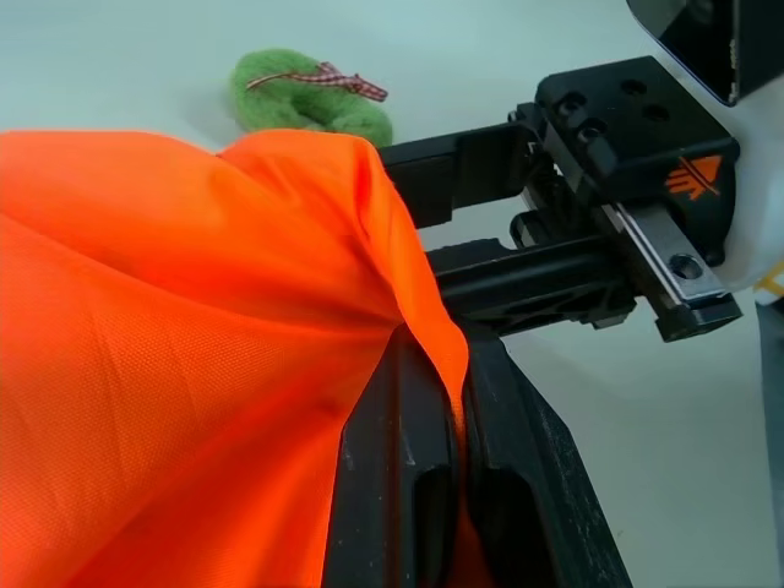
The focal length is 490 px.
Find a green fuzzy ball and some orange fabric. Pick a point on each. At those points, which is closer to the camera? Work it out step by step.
Green fuzzy ball: pixel (284, 103), depth: about 22.4 cm
Orange fabric: pixel (202, 305), depth: about 9.5 cm
Depths: 9.5 < 22.4
Closer to the camera: orange fabric
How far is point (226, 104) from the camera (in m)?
0.240
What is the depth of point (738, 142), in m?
0.101
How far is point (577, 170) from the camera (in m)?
0.108
